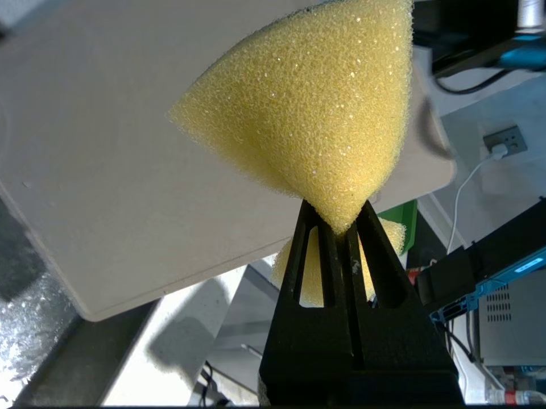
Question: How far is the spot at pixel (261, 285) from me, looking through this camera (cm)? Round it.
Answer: 71

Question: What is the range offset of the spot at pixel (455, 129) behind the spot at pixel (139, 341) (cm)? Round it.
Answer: 52

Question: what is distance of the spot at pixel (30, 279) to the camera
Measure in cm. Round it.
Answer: 59

